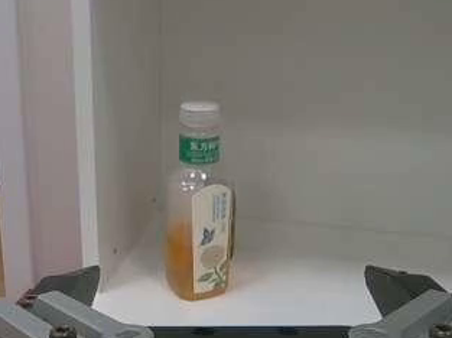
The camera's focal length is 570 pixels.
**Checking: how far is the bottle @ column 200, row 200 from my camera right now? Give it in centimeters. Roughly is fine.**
56 centimeters

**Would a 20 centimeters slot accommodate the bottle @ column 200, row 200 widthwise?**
yep

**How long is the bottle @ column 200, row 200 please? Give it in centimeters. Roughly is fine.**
21 centimeters

